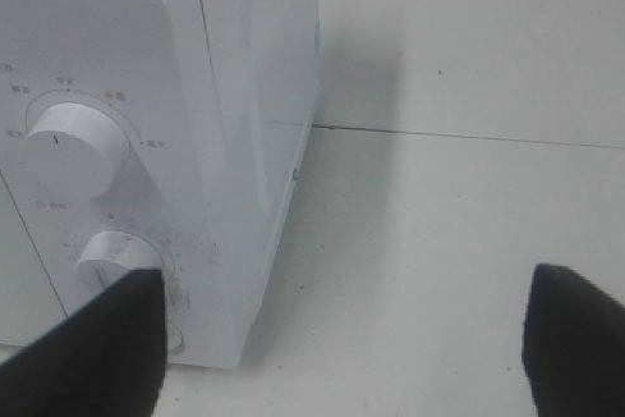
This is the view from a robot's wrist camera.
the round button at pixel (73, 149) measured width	3.5 cm
